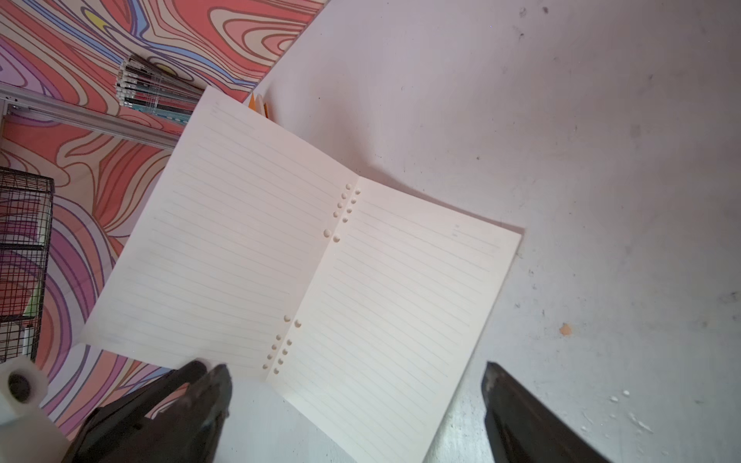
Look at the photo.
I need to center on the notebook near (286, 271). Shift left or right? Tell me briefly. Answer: With the gripper as reference, the notebook near (286, 271) sits to the left.
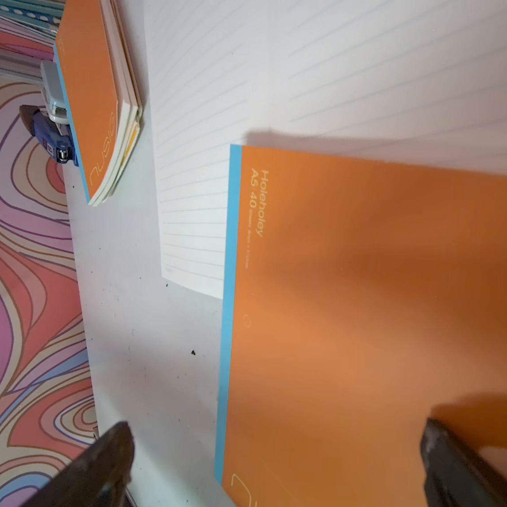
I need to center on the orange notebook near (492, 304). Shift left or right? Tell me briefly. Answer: With the gripper as reference, the orange notebook near (492, 304) sits to the right.
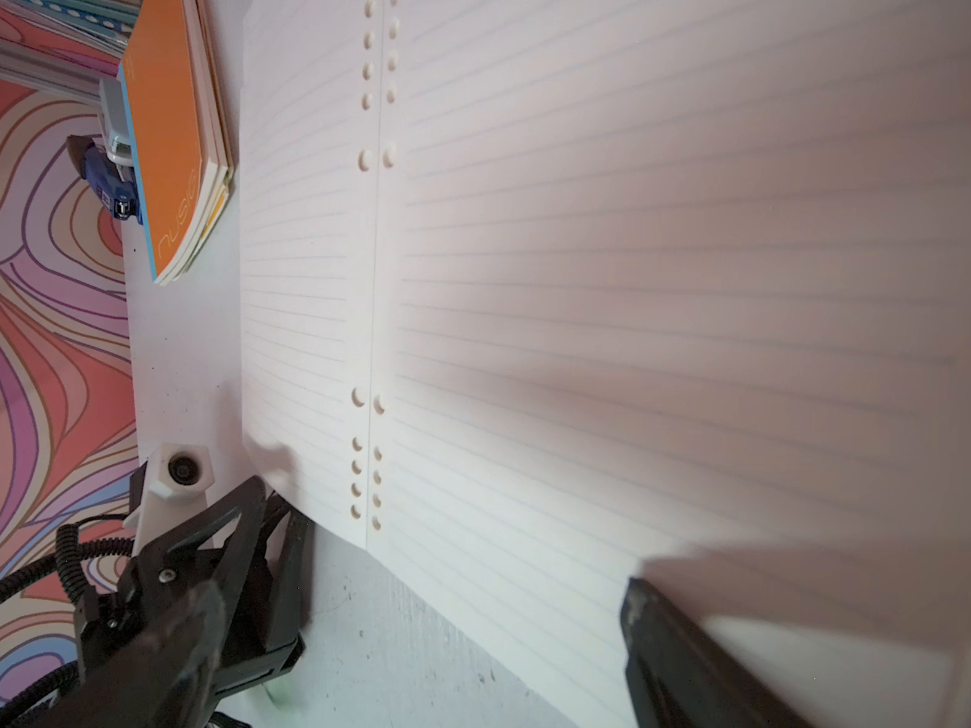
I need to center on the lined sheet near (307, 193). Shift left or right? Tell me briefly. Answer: With the gripper as reference, the lined sheet near (307, 193) sits to the left.
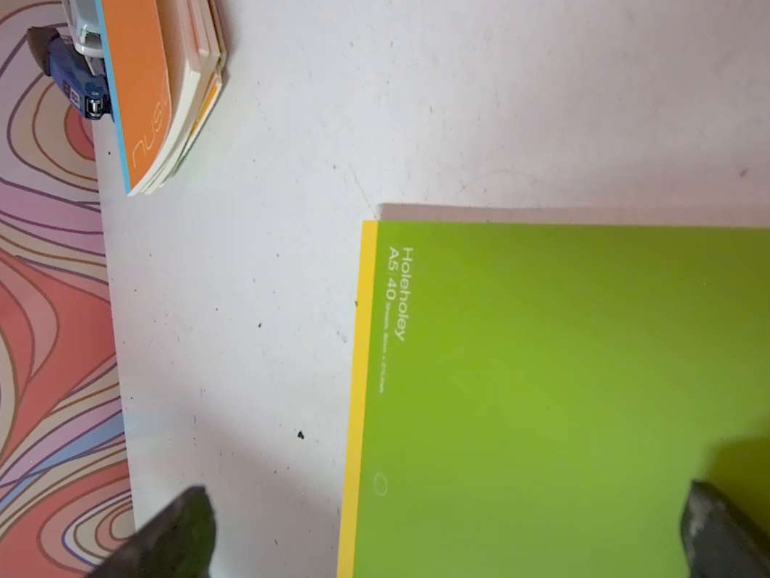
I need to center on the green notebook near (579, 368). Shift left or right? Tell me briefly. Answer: With the gripper as reference, the green notebook near (579, 368) sits to the right.
